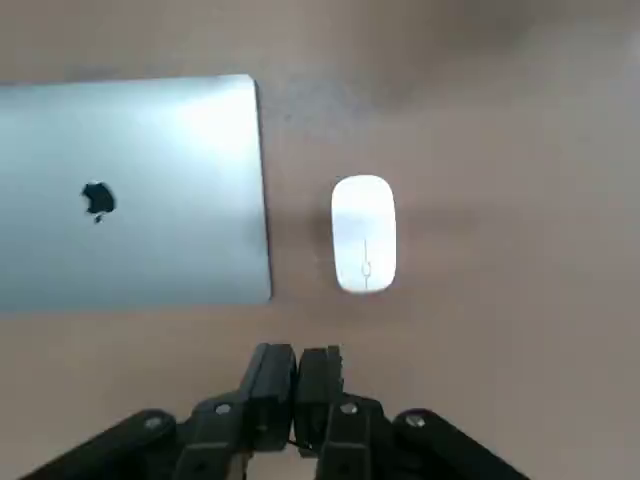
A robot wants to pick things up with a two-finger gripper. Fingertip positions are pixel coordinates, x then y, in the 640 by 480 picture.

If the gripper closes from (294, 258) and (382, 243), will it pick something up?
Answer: No

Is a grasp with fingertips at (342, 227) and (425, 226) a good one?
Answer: No

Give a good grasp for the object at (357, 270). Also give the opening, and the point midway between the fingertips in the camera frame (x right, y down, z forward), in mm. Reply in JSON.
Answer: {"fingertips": [[321, 236], [404, 232]], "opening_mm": 80, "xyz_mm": [38, -9, 374]}

